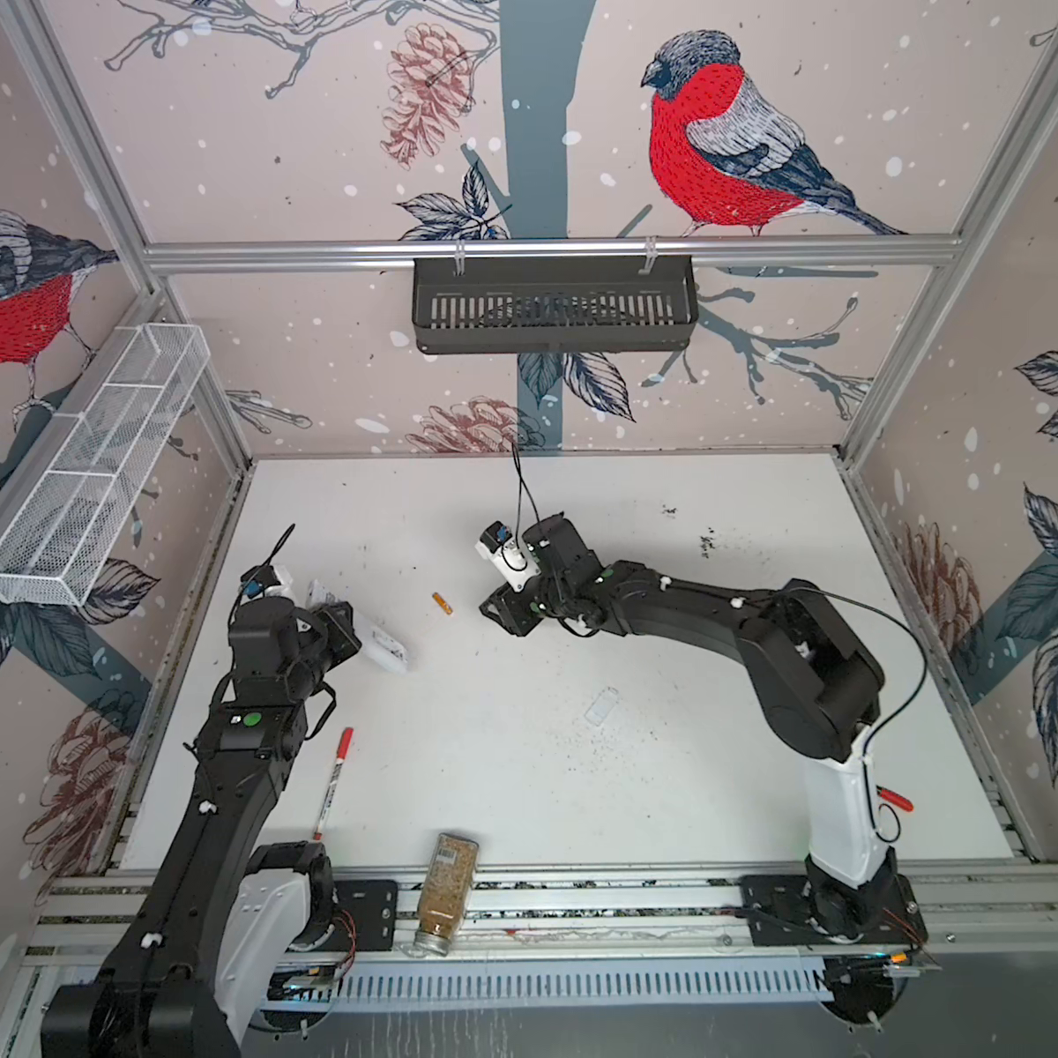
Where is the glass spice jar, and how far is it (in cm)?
(448, 884), 72.8 cm
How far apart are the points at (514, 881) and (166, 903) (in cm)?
45.3
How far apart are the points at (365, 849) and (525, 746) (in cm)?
24.1
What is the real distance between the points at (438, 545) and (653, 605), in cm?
58.4
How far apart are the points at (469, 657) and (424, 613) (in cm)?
10.5
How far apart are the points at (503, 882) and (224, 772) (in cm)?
40.9
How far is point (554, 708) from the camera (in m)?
0.917
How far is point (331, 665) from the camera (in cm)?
75.3
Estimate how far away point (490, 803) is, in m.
0.844
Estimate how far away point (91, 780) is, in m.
0.859
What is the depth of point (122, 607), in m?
0.943
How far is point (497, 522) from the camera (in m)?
0.875
